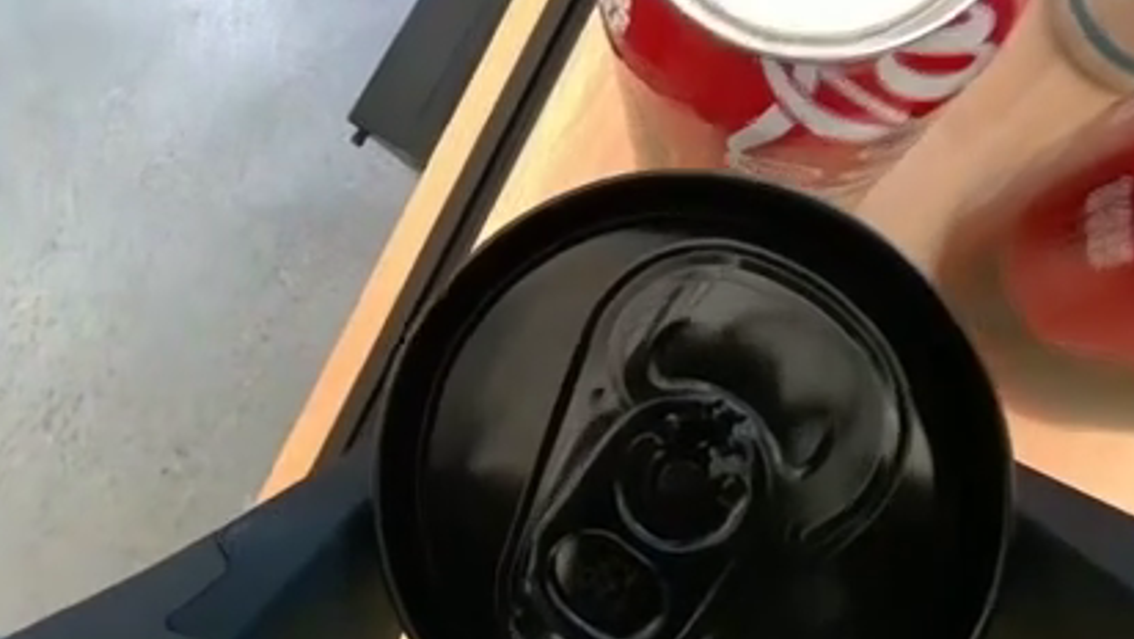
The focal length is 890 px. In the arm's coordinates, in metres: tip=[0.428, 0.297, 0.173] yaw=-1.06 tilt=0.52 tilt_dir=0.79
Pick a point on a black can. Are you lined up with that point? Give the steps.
Black can: pixel (694, 486)
Where the gripper would land: (626, 477)
Error right in the image ≈ 0.008 m
Error up in the image ≈ 0.000 m
Image right, in the arm's axes = (cos(yaw), sin(yaw)) = (cos(-1.06), sin(-1.06)) = (0.489, -0.872)
Image up, in the arm's axes = (-sin(yaw), cos(yaw)) = (0.872, 0.489)
Move = error right × image right + error up × image up = 0.008 × (0.489, -0.872) + 0.000 × (0.872, 0.489) = (0.004, -0.007) m
New position = tip + move = (0.428, 0.297) + (0.004, -0.007) = (0.432, 0.290) m
Length of the move = √(0.004² + (-0.007)²) = 0.008 m
Lined up (within 0.02 m)? 0.008 < 0.02, so yes
